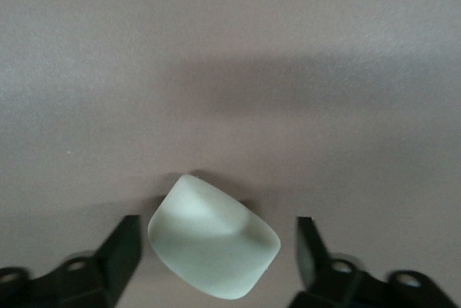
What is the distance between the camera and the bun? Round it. 0.14 m
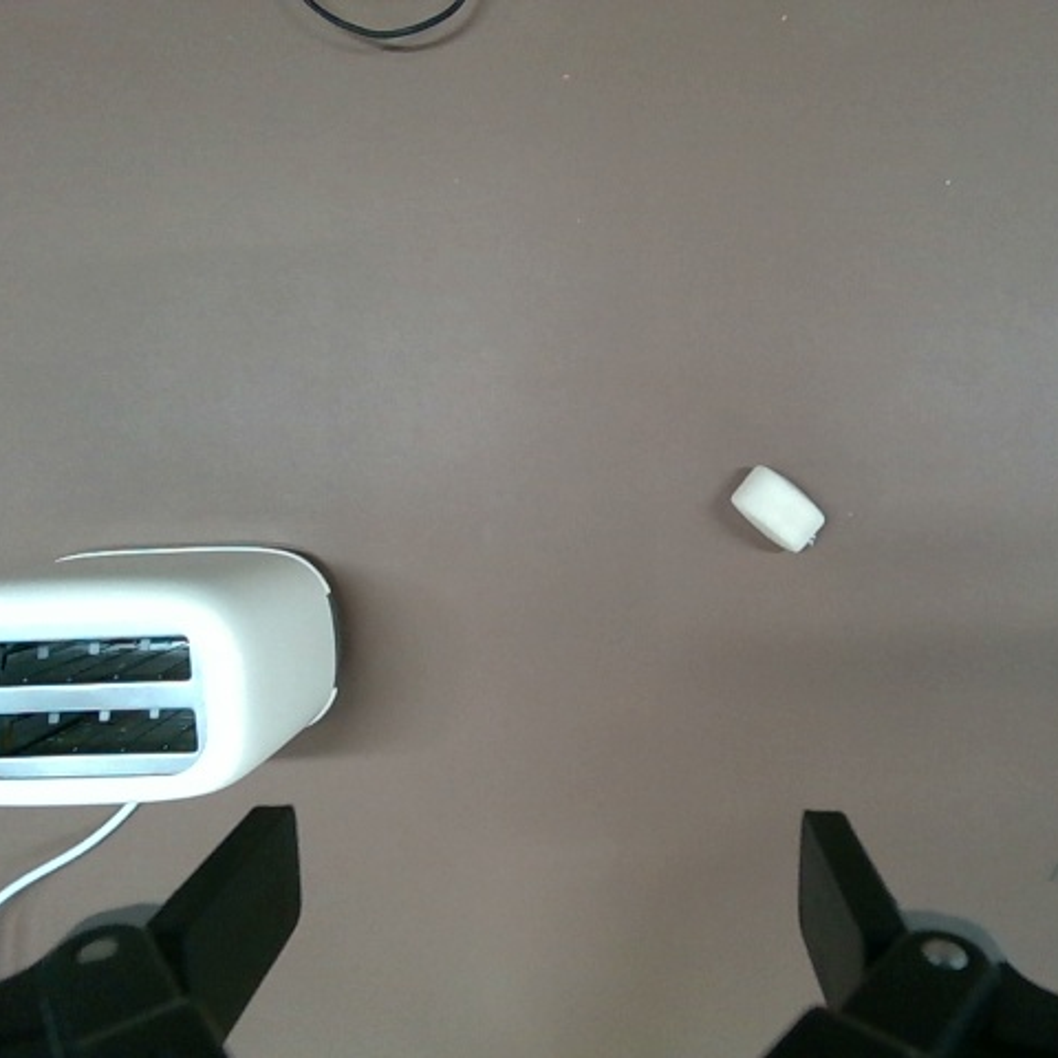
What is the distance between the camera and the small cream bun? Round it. 0.58 m
